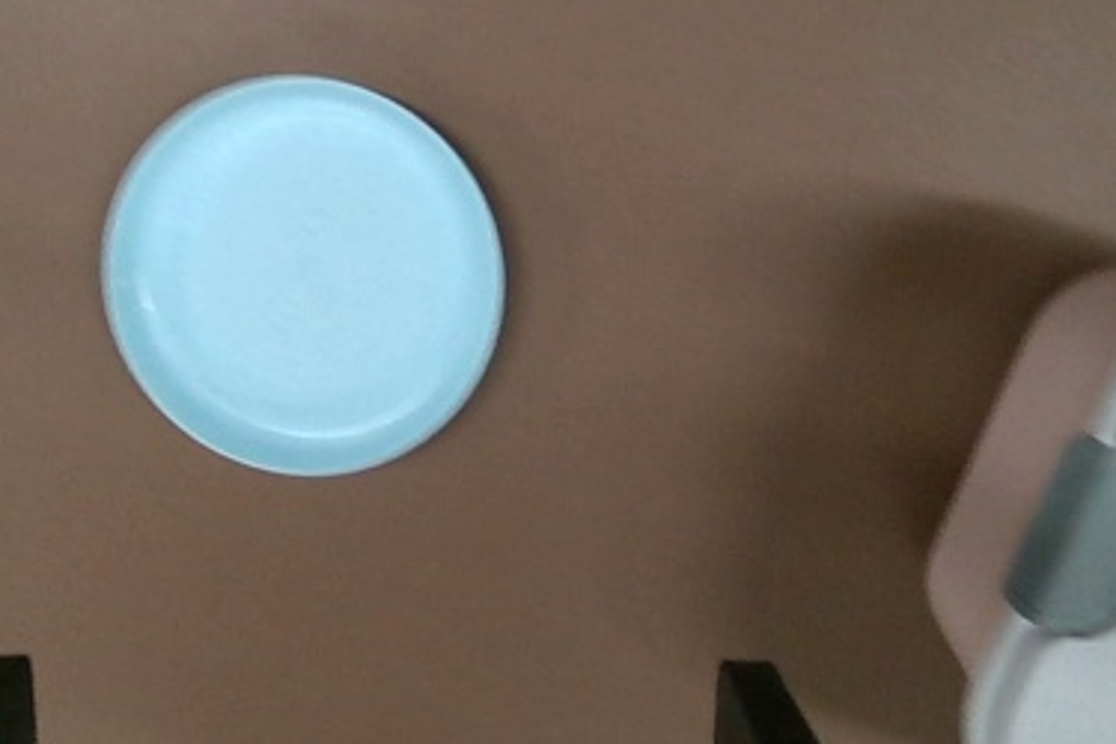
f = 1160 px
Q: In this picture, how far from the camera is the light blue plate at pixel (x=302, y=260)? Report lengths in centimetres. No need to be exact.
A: About 55 cm.
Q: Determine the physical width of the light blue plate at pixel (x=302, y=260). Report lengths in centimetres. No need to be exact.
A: My estimate is 19 cm.
